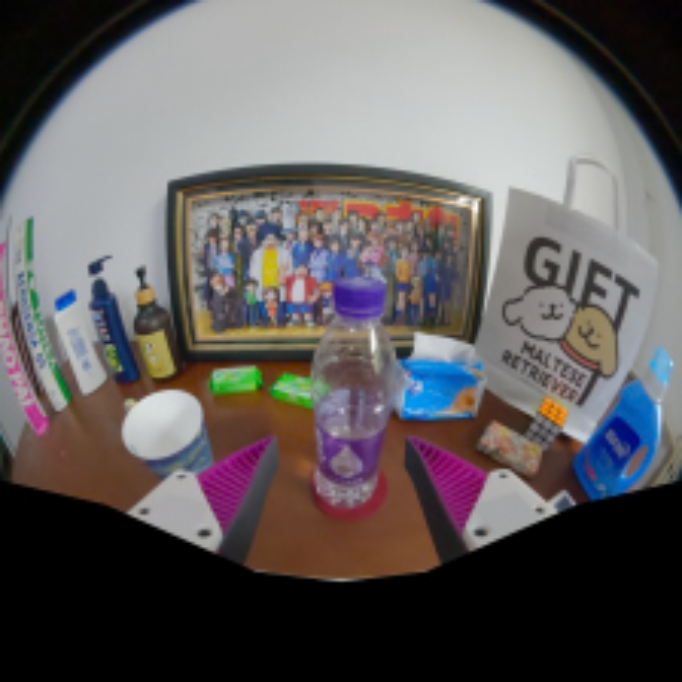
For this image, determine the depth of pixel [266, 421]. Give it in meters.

Roughly 0.355m

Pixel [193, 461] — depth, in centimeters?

Roughly 19.8cm

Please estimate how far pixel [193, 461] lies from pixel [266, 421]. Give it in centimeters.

Roughly 16.0cm

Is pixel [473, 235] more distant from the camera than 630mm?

Nope

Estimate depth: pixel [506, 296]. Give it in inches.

Roughly 14.3in

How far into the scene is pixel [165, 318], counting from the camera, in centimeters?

Roughly 37.3cm

